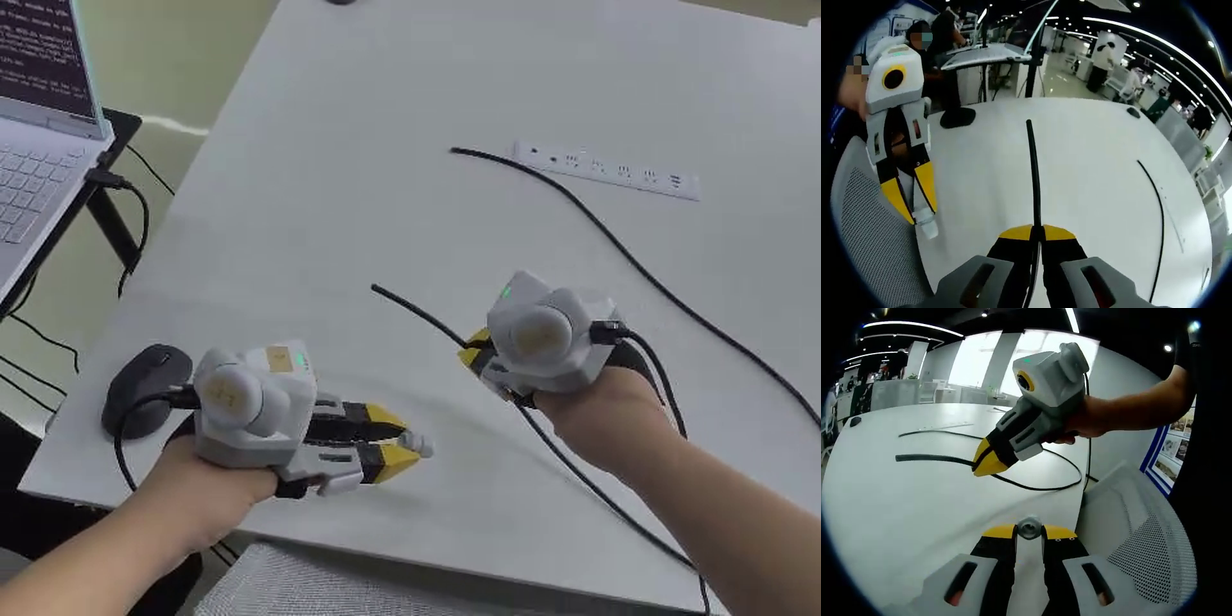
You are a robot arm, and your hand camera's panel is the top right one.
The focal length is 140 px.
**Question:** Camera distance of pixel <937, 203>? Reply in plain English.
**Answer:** 181 millimetres or so.

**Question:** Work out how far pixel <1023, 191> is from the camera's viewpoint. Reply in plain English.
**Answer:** It's roughly 226 millimetres from the lens.

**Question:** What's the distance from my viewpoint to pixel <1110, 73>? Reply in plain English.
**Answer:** Looks like 2192 millimetres.

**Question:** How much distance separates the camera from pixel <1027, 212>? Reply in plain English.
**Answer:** 205 millimetres.

